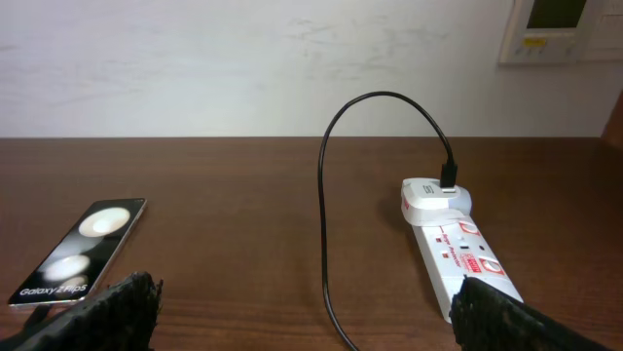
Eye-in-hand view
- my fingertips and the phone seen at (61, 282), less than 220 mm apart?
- no
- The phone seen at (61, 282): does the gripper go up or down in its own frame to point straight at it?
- down
